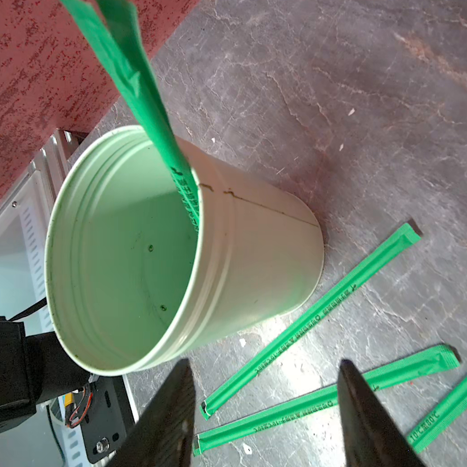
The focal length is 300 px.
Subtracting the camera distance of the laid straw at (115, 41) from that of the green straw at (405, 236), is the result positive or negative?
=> positive
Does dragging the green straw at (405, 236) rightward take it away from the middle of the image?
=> yes
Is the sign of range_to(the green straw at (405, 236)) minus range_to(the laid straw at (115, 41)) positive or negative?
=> positive
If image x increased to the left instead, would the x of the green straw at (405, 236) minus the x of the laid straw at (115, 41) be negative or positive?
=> negative
